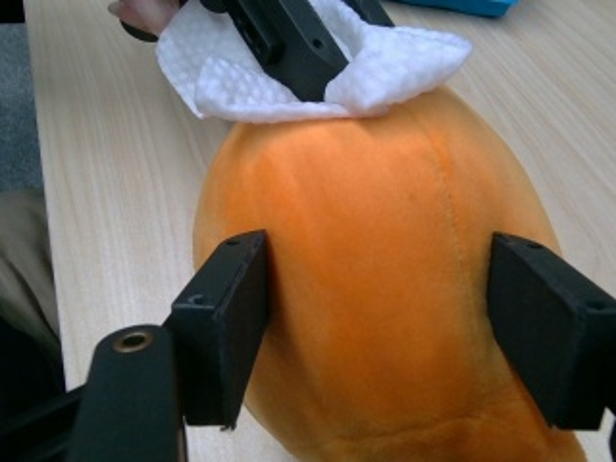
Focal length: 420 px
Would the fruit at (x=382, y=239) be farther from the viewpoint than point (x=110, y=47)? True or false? false
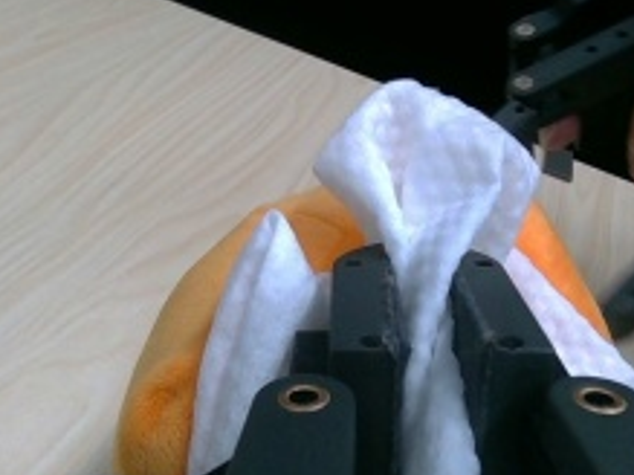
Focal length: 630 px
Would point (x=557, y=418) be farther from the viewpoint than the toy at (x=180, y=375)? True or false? false
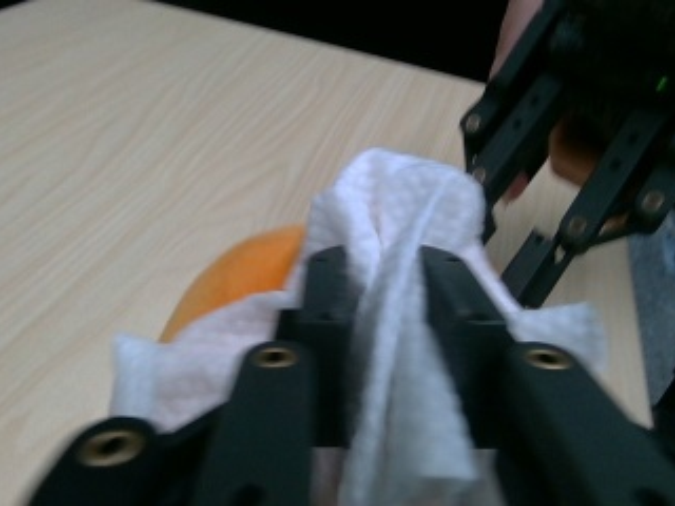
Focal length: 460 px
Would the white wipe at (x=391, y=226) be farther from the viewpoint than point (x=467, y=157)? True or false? false
